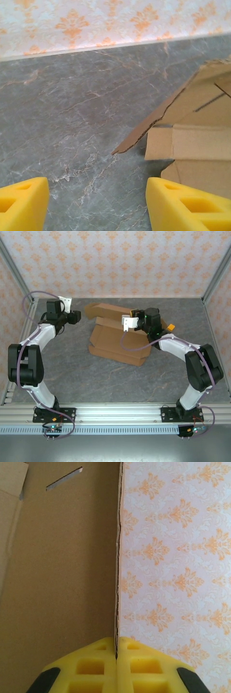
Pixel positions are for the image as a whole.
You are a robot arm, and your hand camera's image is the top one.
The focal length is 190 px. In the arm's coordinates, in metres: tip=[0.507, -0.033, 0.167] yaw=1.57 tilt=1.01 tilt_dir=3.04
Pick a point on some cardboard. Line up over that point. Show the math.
Cardboard: pixel (203, 149)
Going straight down, the gripper lands at: (80, 212)
Gap right in the picture ≈ 0.173 m
Gap up in the picture ≈ 0.080 m
Picture right, in the arm's axes = (cos(yaw), sin(yaw)) = (cos(1.57), sin(1.57)) = (0.001, 1.000)
Picture up, in the arm's axes = (-sin(yaw), cos(yaw)) = (-1.000, 0.001)
Move = gap right × picture right + gap up × picture up = 0.173 × (0.001, 1.000) + 0.080 × (-1.000, 0.001) = (-0.080, 0.173) m
Goal = tip + move = (0.507, -0.033) + (-0.080, 0.173) = (0.427, 0.140) m
Length of the move = √((-0.080)² + 0.173²) = 0.191 m
Lined up to begin with (within 0.02 m)? 0.191 ≥ 0.02, so no
